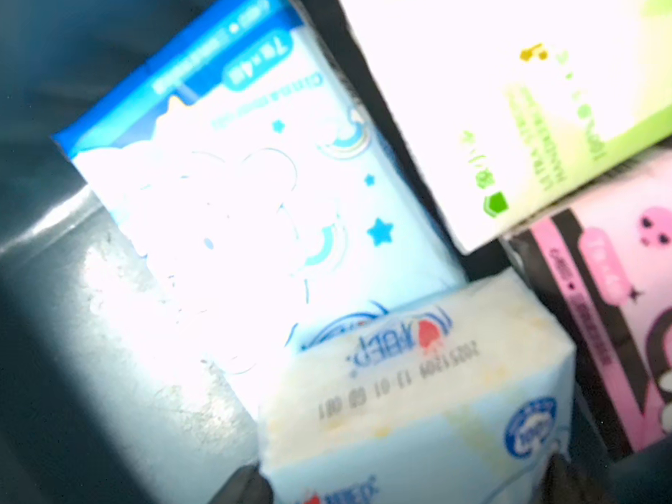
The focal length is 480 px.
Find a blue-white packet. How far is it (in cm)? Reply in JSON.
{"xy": [233, 158], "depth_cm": 9.1}
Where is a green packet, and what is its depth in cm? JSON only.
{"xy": [578, 11], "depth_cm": 8.0}
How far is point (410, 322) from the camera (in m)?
0.091
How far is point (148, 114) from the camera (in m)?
0.091
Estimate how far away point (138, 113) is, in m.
0.091
